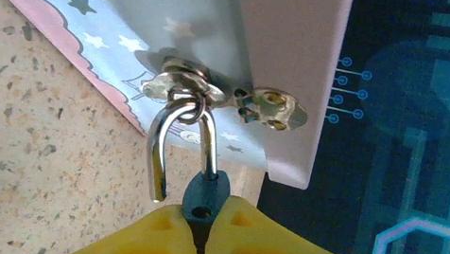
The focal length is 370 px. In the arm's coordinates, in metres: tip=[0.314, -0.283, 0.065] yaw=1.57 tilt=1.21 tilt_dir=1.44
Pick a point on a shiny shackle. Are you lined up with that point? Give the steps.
Shiny shackle: pixel (183, 105)
Spot straight below the gripper: (33, 168)
Offset right in the picture ≈ 0.009 m
Offset up in the picture ≈ 0.030 m
Picture right, in the arm's axes = (cos(yaw), sin(yaw)) = (cos(1.57), sin(1.57)) = (0.001, 1.000)
Picture up, in the arm's axes = (-sin(yaw), cos(yaw)) = (-1.000, 0.001)
Move = offset right * picture right + offset up * picture up = 0.009 * (0.001, 1.000) + 0.030 * (-1.000, 0.001) = (-0.030, 0.009) m
Goal = tip + move = (0.314, -0.283) + (-0.030, 0.009) = (0.284, -0.274) m
Length of the move = sqrt((-0.030)^2 + 0.009^2) = 0.031 m
Lined up (within 0.02 m)? 0.031 >= 0.02, so no
